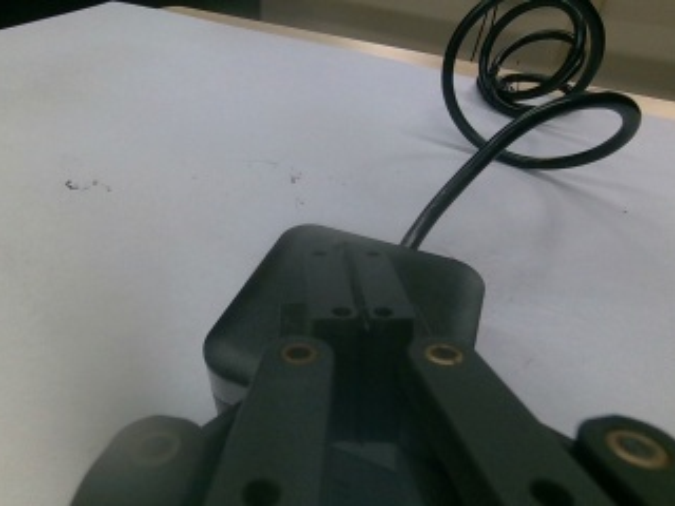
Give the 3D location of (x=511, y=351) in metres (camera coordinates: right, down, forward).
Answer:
(0.066, 0.038, 0.182)

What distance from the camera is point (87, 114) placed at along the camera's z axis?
326mm

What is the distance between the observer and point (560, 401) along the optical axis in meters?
0.166

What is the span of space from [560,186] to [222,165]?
0.653ft

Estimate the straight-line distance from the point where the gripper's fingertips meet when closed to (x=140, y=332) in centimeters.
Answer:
10.6

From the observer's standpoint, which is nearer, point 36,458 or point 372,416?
point 372,416

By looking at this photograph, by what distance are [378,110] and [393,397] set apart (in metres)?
0.298

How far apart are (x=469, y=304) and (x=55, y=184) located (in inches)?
9.76

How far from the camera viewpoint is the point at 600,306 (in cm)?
20.2

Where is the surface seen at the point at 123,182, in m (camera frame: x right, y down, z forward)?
(-0.125, -0.041, 0.258)

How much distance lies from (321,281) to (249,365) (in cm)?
2.1

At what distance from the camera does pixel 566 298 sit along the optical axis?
0.205m

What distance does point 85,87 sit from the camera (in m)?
0.366

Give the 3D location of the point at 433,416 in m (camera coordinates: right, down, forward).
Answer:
(0.013, 0.022, 0.063)

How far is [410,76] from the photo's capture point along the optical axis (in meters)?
0.402

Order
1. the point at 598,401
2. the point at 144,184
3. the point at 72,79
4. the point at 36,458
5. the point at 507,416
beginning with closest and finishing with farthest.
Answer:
1. the point at 507,416
2. the point at 36,458
3. the point at 598,401
4. the point at 144,184
5. the point at 72,79

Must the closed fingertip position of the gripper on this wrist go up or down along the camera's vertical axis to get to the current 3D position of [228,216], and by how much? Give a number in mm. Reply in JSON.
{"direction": "up", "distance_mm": 26}

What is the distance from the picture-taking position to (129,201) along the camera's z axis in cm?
24.4

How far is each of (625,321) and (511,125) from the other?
0.304ft

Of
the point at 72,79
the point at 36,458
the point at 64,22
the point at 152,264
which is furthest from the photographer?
the point at 64,22

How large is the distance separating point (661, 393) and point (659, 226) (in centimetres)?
11.2

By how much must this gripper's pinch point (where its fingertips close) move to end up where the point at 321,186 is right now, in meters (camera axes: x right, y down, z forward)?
(-0.009, -0.044, 0.150)

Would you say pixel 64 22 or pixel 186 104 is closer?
pixel 186 104

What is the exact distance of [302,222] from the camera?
0.777ft

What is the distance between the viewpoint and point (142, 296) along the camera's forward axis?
193mm

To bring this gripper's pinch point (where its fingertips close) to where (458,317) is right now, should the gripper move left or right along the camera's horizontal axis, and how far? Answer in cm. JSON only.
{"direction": "right", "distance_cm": 2.4}

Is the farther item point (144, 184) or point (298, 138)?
point (298, 138)
